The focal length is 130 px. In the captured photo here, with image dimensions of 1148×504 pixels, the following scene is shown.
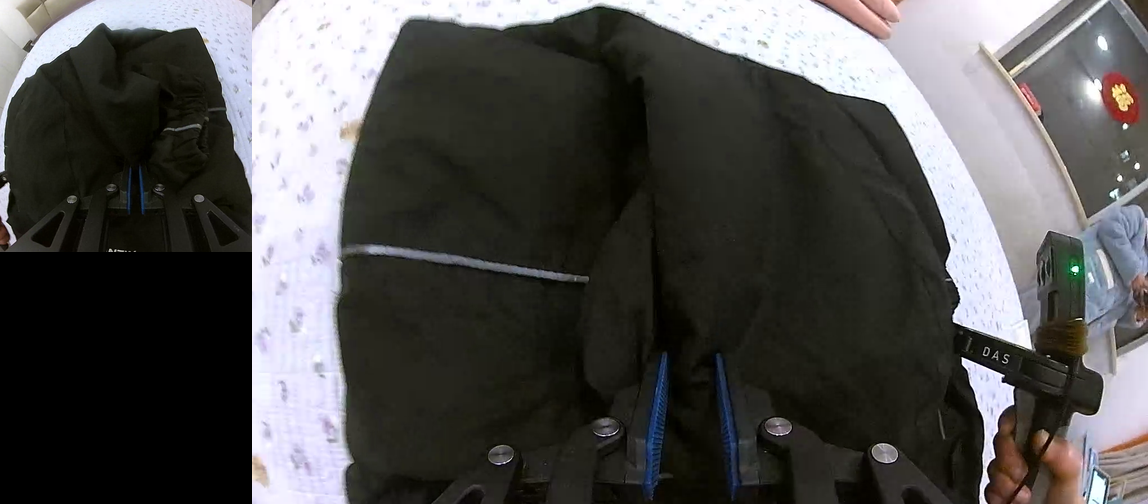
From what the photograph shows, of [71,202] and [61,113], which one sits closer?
[71,202]

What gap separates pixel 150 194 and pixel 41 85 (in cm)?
19.3

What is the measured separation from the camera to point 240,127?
114 millimetres

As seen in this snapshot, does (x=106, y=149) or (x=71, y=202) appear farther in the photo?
(x=106, y=149)

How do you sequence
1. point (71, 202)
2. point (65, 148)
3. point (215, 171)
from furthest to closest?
point (65, 148) > point (215, 171) > point (71, 202)

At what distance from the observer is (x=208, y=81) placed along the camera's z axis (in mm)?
131

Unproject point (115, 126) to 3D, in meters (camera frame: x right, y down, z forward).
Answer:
(-0.010, 0.000, 0.126)

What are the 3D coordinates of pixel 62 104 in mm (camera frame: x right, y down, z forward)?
(-81, -27, 146)

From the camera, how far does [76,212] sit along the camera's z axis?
0.06m

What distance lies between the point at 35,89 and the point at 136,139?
0.546 ft

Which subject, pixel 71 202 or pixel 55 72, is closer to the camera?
pixel 71 202

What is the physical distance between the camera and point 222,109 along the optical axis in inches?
4.85

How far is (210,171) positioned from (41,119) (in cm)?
21.2

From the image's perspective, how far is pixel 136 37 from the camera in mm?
161

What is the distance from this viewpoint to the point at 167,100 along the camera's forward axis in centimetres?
13.0

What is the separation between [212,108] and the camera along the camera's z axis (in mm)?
127

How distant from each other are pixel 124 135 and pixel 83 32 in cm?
45.2

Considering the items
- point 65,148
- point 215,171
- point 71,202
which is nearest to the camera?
point 71,202

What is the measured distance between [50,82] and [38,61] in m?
0.48

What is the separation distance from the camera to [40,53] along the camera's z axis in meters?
0.50

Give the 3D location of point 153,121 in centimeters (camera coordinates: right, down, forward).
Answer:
(2.8, -0.5, 12.6)

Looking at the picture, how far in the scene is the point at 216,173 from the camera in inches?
4.14

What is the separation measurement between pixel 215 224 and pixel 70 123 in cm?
16.5
